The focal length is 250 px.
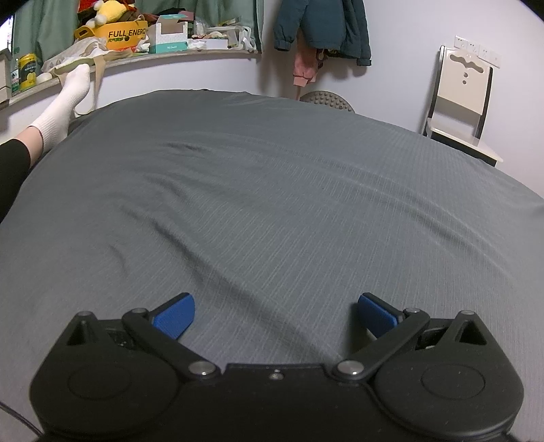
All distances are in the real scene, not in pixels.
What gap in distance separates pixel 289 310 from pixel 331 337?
2.9 cm

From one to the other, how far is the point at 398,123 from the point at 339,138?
132.2cm

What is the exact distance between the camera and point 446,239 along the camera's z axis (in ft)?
0.689

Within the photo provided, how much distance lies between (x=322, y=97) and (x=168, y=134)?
1.439m

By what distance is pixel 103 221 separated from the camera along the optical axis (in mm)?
192

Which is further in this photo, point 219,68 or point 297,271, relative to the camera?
point 219,68

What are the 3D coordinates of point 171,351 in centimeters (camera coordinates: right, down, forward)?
(-3.0, 3.3, 6.3)

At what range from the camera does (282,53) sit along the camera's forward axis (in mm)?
1332

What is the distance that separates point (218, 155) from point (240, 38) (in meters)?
1.139

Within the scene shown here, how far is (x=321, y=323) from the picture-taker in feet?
0.459

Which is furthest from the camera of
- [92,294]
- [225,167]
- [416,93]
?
[416,93]

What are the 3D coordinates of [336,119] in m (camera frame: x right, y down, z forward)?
(0.122, -0.244, 0.479)

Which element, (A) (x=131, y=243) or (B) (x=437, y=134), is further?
(B) (x=437, y=134)

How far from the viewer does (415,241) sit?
0.204m

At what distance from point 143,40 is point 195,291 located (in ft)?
3.688

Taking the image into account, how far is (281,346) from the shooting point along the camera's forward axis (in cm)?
12.9

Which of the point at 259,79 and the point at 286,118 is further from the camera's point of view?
the point at 259,79

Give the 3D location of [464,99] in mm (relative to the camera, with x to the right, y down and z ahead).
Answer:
(1083, -792, 1010)

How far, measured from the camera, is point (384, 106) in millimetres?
1358

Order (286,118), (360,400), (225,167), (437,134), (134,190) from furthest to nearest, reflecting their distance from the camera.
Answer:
(437,134), (286,118), (225,167), (134,190), (360,400)

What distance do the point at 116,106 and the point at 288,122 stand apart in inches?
21.80

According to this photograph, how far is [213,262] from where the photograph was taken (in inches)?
6.64

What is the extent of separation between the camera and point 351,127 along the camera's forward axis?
446mm
